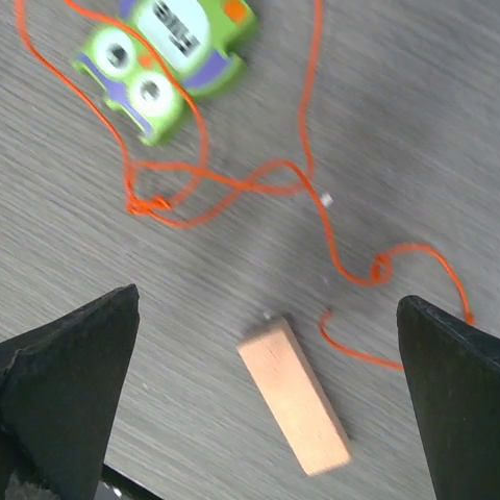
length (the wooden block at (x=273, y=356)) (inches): 3
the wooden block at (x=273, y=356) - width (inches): 1
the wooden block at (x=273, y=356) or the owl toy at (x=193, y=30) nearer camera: owl toy
